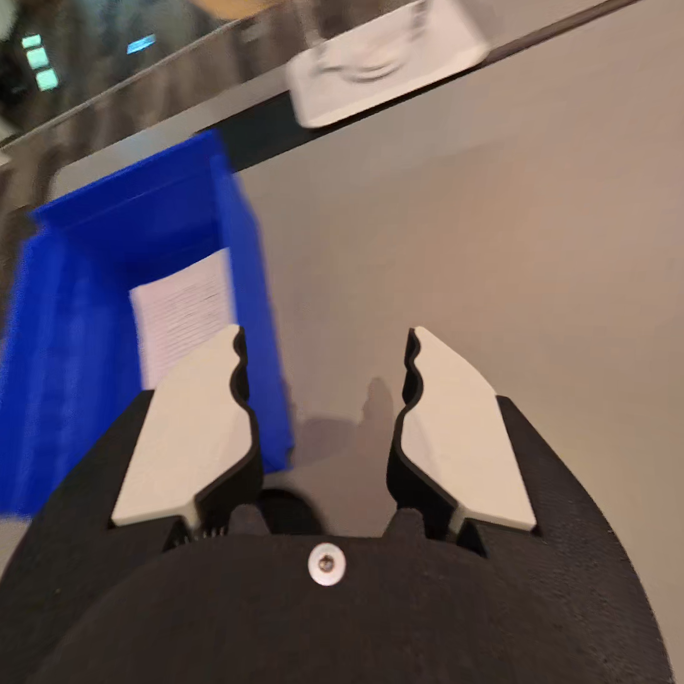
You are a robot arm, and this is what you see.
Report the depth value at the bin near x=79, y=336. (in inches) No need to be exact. 12 in
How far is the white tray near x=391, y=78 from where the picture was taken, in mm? 391 mm
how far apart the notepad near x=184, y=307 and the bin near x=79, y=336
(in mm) 101 mm
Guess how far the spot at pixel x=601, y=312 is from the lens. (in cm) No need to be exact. 25 cm
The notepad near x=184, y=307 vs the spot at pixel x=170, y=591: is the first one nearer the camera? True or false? False
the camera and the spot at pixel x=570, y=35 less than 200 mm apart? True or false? False
